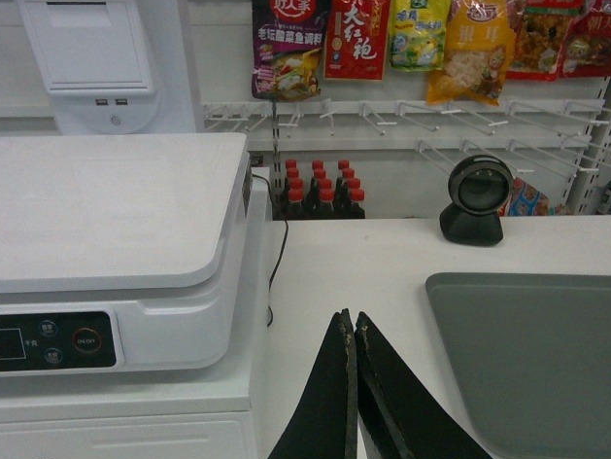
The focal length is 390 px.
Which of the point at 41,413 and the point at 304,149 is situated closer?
the point at 41,413

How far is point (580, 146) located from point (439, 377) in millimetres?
1065

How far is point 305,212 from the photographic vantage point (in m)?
0.895

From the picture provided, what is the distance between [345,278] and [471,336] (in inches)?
7.07

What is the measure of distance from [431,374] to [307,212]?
0.549 m

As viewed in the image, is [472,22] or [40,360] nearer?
[40,360]

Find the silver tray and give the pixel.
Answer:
(527,358)

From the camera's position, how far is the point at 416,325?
46.0 centimetres

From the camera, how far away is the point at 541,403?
361 millimetres

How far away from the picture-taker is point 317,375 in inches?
2.97

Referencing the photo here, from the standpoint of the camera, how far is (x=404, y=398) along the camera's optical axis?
0.228ft

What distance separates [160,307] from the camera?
236 mm

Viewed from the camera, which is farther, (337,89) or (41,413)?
(337,89)

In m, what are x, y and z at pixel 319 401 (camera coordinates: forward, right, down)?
(0.069, 0.002, 0.031)

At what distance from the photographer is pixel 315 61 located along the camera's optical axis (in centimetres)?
92.8

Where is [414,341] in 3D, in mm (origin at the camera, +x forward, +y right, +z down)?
(437, 123, 127)

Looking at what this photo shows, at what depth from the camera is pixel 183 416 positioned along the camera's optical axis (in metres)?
0.260

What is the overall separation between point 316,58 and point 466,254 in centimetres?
59.4
